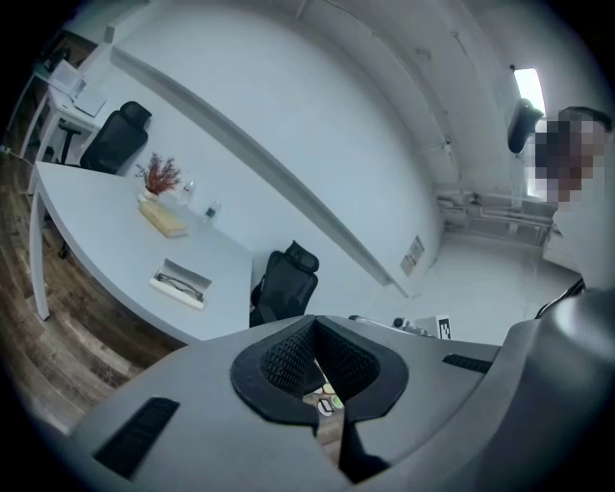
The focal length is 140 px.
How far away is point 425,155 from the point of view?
1.518 metres

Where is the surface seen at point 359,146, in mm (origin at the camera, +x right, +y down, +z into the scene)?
(482, -960, 1214)

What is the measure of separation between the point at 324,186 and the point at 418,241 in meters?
1.719

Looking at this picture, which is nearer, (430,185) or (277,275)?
(277,275)

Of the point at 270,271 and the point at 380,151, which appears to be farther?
the point at 380,151

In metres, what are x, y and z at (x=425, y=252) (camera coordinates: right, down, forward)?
(1.897, 0.120, 2.032)

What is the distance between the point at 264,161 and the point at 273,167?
0.289ft

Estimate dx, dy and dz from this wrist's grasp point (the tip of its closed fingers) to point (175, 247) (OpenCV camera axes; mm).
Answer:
(-567, -43, 365)

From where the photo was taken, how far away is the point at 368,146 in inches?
48.98

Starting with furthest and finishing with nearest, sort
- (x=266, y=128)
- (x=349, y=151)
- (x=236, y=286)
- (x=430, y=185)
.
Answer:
(x=430, y=185)
(x=349, y=151)
(x=266, y=128)
(x=236, y=286)

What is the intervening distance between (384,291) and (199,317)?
2.202m

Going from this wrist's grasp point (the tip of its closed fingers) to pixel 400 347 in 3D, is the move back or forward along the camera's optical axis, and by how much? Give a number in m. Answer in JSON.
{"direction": "back", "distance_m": 0.050}

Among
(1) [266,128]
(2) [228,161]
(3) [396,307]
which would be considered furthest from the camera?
(3) [396,307]

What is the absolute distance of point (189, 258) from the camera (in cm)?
50.2

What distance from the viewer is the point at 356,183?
1283mm

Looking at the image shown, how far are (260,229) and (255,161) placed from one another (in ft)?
1.883

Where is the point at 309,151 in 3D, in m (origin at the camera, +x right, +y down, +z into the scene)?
(-0.003, -0.767, 1.066)

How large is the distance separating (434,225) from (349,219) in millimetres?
1864

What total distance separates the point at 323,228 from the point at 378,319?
172.9cm

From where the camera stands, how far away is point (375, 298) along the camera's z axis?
6.531ft

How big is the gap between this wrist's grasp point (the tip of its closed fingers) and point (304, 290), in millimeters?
1122

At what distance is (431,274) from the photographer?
2.087 m

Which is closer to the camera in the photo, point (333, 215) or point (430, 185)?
point (333, 215)

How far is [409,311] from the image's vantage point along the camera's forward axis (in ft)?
6.604

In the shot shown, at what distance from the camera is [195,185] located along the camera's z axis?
931 millimetres

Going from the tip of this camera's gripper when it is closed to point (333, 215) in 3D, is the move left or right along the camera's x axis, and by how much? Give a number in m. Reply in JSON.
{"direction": "right", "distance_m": 0.205}

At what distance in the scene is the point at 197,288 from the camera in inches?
14.78
